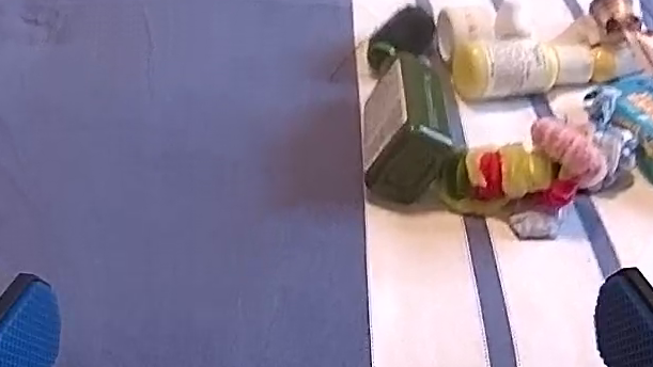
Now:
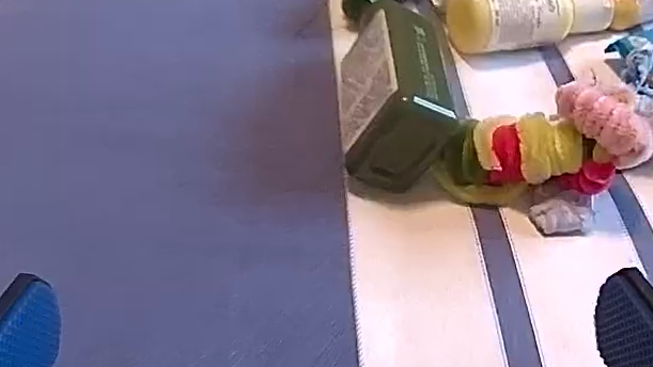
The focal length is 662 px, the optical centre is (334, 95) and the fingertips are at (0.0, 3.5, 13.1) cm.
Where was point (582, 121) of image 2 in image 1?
[550, 147]
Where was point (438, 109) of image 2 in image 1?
[438, 136]
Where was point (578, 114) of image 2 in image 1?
[547, 142]
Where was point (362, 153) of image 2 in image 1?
[378, 170]
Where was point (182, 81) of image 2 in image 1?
[231, 112]
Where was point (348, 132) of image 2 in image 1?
[368, 156]
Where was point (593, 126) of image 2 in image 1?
[558, 151]
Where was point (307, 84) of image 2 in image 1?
[335, 118]
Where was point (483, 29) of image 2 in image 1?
[481, 79]
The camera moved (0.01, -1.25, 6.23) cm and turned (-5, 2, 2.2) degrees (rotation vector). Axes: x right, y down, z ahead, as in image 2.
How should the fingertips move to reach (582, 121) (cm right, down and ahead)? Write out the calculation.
In image 1: (550, 147)
Lens distortion: small
With the camera's turn undone = (550, 147) rotated by (5, -2, -2.2) degrees = (525, 81)
Parallax in x = 525 - 582 = -57 px
Pixels from centre = 525 - 334 = 191 px
Depth = (focal length * move right - pixels from centre * move ahead) / parallax = (662 * 0.01 - 191 * 6.23) / (-57) = (6.62 - 1189.93) / (-57) = -1183.31 / (-57) = 20.8 cm
Right of the camera: about 8.2 cm
Down from the camera: about 0.8 cm
Offset = (right, down, depth) - fingertips = (8.2, 0.8, 20.8) - (0.0, 3.5, 13.1) = (8.2, -2.7, 7.7) cm
Between the fingers? no
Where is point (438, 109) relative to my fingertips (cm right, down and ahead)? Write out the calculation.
In image 1: (438, 136)
Lens distortion: small
With the camera's turn undone = (438, 136) rotated by (5, -2, -2.2) degrees = (415, 75)
Parallax in y = 75 - 109 = -34 px
Pixels from centre = 75 - 95 = -20 px
Depth = (focal length * move down - pixels from centre * move ahead) / parallax = (662 * (-1.25) - (-20) * 6.23) / (-34) = (-827.5 - (-124.6)) / (-34) = -702.9 / (-34) = 20.7 cm
Right of the camera = (x - centre x) * depth / focal length = (438 - 334) * 20.7 / 662 = 3.3 cm
Down from the camera = (y - centre y) * depth / focal length = (109 - 95) * 20.7 / 662 = 0.4 cm
Offset = (right, down, depth) - fingertips = (3.3, 0.4, 20.7) - (0.0, 3.5, 13.1) = (3.3, -3.1, 7.6) cm
Between the fingers? no
